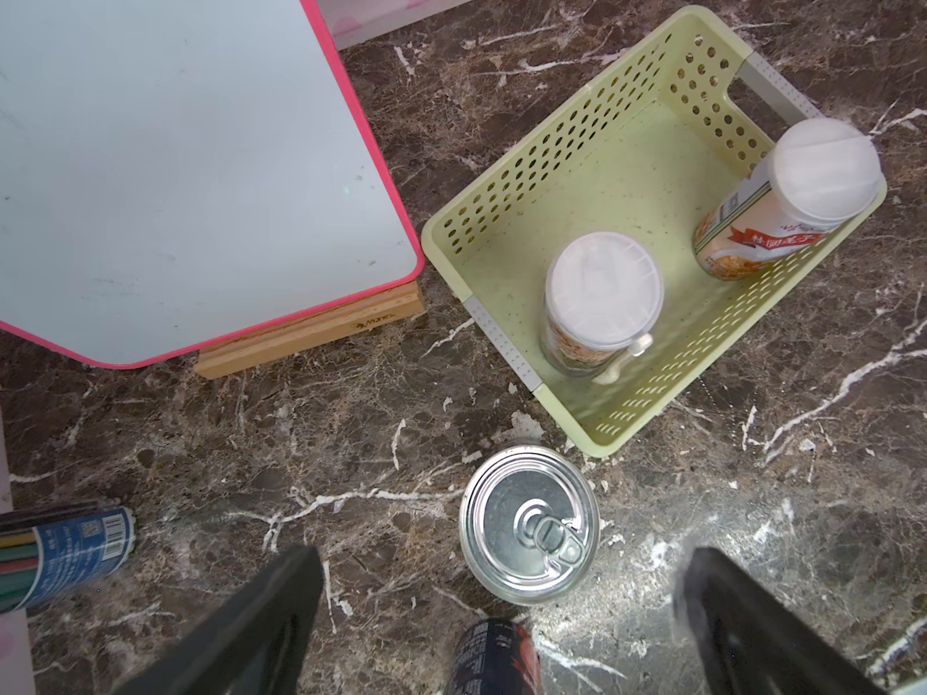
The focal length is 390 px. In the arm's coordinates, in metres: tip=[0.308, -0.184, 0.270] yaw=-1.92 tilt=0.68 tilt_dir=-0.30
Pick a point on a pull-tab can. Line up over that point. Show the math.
Pull-tab can: at (528, 532)
Spot straight below the gripper: (510, 487)
Offset right in the image ≈ 0.010 m
Offset up in the image ≈ -0.025 m
Image right, in the arm's axes = (cos(yaw), sin(yaw)) = (cos(-1.92), sin(-1.92)) = (-0.342, -0.940)
Image up, in the arm's axes = (-sin(yaw), cos(yaw)) = (0.940, -0.342)
Move = offset right × image right + offset up × image up = 0.010 × (-0.342, -0.940) + (-0.025) × (0.940, -0.342) = (-0.027, -0.001) m
Goal = tip + move = (0.308, -0.184) + (-0.027, -0.001) = (0.281, -0.185) m
Length of the move = √((-0.027)² + (-0.001)²) = 0.027 m
Already lined up (within 0.02 m)? 0.027 ≥ 0.02, so no
